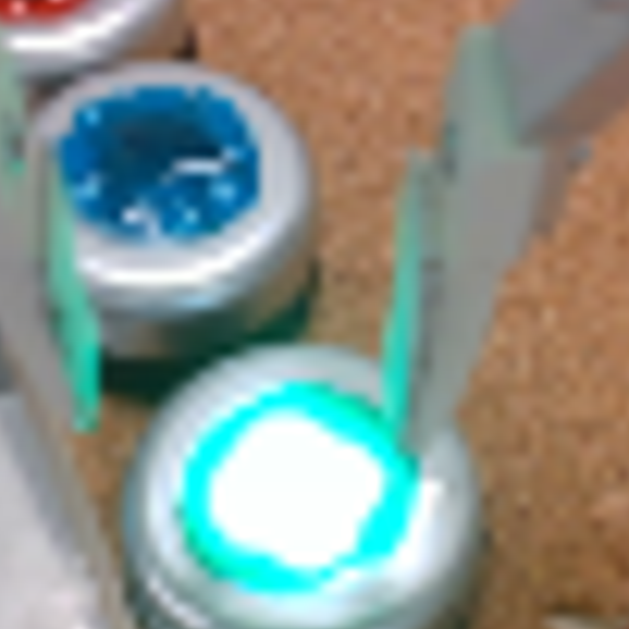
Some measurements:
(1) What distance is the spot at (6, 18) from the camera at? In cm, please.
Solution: Estimated at 29.4 cm.
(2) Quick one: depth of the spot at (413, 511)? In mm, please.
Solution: Its depth is about 232 mm.
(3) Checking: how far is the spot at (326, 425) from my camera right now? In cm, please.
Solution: Approximately 23.5 cm.
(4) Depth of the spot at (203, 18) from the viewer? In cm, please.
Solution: Looks like 34.9 cm.
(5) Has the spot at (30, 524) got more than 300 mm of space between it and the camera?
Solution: yes
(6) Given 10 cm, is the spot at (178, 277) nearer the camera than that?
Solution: no
